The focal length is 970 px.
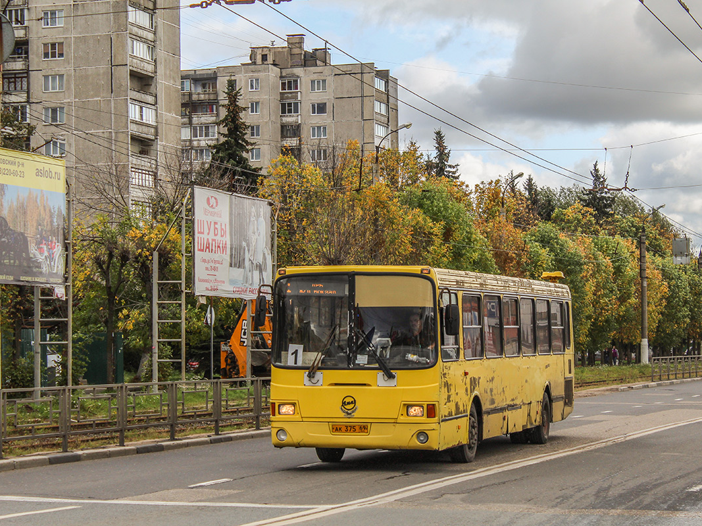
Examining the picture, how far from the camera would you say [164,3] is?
6577 centimetres

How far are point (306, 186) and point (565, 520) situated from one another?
33.8m

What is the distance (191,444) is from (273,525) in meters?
10.1

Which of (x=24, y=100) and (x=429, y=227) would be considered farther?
(x=24, y=100)

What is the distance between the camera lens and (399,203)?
4257 centimetres

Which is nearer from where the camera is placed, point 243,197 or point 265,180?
point 243,197

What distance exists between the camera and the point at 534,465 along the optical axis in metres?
13.7

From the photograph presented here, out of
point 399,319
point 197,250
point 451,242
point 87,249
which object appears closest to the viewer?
point 399,319

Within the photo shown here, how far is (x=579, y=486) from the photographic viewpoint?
11393mm

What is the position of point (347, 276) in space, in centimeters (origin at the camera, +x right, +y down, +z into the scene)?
(-4, 18, 1317)

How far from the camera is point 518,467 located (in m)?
13.4

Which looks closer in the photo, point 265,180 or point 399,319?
point 399,319

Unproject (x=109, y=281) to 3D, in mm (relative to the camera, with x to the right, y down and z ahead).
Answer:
(-8729, 654, 35256)

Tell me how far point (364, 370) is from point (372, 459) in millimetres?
2706

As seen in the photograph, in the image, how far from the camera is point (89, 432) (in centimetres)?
1652

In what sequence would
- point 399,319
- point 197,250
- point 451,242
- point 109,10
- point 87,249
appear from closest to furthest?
point 399,319, point 197,250, point 87,249, point 451,242, point 109,10

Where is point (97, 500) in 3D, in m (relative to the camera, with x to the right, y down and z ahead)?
(-2.81, 2.62, 10.78)

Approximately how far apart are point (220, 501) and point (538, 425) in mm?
8507

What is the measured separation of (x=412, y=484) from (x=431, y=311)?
239 cm

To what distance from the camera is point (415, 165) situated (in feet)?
161

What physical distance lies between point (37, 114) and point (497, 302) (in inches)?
2145

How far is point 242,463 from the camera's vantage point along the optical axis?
48.4ft

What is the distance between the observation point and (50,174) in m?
20.0
